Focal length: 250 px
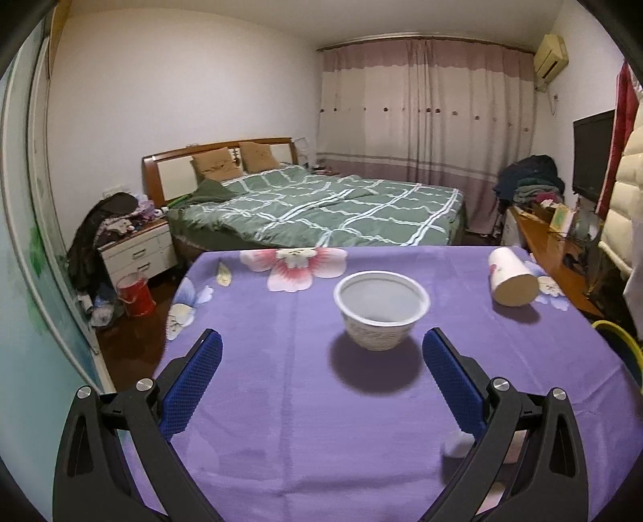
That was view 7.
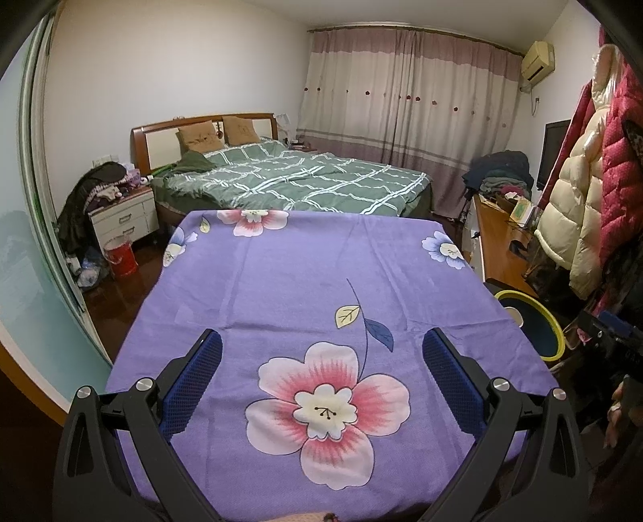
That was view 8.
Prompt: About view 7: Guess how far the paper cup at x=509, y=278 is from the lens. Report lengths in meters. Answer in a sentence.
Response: Along the camera's viewing axis, the paper cup at x=509, y=278 is 0.26 m out.

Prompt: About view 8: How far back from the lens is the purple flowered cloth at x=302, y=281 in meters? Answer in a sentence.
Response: The z-distance from the camera to the purple flowered cloth at x=302, y=281 is 0.39 m.

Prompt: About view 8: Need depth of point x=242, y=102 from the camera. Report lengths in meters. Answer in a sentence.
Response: The z-distance from the camera to point x=242, y=102 is 2.36 m.

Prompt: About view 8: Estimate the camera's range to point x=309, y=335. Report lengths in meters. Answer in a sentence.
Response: Point x=309, y=335 has a depth from the camera of 0.30 m.

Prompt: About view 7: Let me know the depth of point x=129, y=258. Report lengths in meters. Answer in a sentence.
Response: The depth of point x=129, y=258 is 1.36 m.

